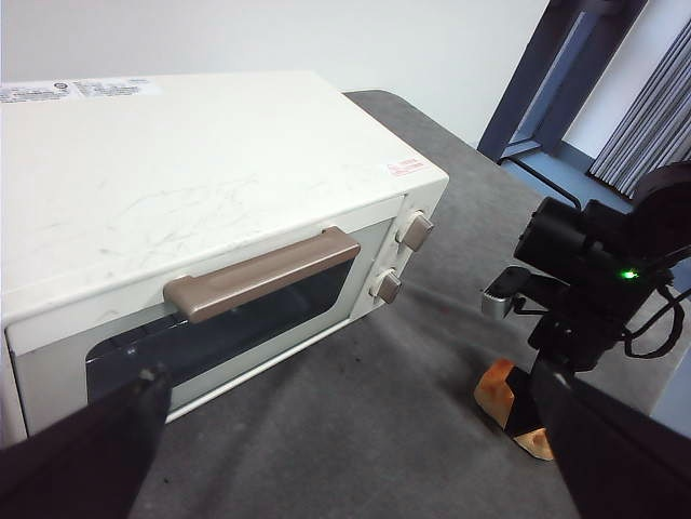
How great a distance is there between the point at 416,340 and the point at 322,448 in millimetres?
186

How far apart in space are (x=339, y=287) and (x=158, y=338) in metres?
0.178

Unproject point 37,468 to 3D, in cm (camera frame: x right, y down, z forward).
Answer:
(-4.9, 3.3, 7.7)

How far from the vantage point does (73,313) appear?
24.0 cm

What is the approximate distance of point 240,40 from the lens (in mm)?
798

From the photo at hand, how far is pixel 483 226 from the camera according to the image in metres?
0.819

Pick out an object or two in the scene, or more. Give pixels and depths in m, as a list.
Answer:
- curtain [648, 108]: 2.925 m
- oven [195, 184]: 0.323 m
- bread [497, 390]: 0.504 m

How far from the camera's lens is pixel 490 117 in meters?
1.691

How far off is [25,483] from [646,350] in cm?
78.2

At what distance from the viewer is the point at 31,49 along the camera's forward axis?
0.594 meters

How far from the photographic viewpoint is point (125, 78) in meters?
0.398

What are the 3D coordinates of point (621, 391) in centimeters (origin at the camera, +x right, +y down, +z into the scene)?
(33.4, 16.5, 61.6)

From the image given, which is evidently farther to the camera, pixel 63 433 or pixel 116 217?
pixel 116 217

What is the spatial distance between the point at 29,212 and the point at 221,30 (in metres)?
0.601

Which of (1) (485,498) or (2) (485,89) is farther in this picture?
(2) (485,89)

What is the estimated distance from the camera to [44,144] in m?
0.305

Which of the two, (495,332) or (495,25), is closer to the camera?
(495,332)

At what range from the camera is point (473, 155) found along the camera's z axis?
103.0 centimetres
